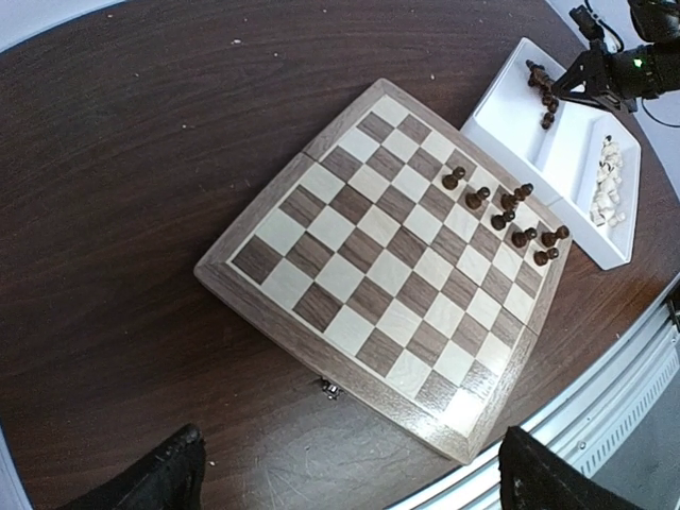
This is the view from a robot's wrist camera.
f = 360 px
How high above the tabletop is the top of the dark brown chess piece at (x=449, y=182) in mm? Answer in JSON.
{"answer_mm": 51}
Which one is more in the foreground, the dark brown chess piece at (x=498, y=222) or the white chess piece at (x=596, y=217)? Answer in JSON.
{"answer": "dark brown chess piece"}
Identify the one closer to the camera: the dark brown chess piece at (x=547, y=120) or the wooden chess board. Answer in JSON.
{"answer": "wooden chess board"}
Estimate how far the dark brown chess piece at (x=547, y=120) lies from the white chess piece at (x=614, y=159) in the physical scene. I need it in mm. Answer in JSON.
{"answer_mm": 146}
